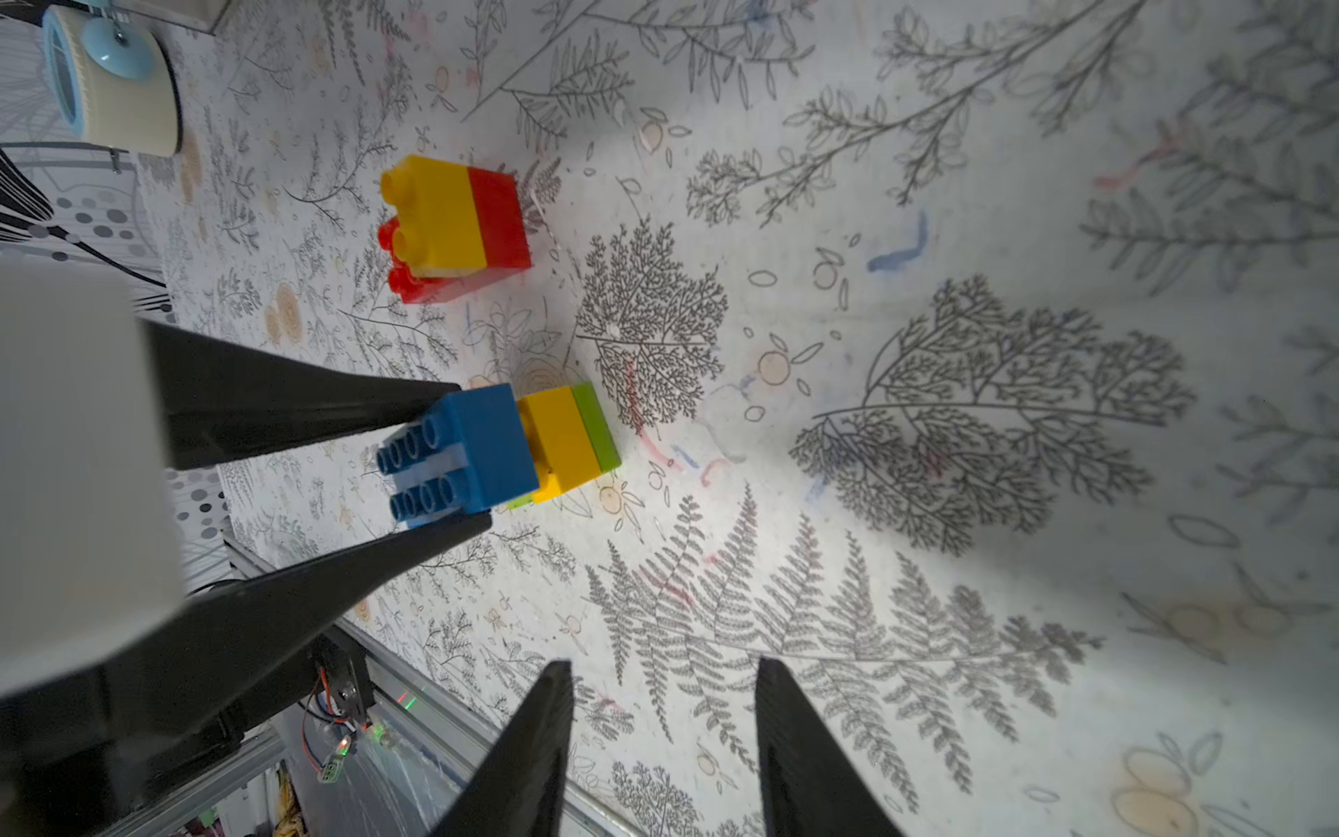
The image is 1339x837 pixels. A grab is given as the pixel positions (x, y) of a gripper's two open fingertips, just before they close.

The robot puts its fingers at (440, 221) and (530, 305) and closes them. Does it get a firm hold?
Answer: Yes

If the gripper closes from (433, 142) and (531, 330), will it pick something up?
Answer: Yes

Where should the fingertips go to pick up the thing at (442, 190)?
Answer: [[452, 144], [489, 317]]

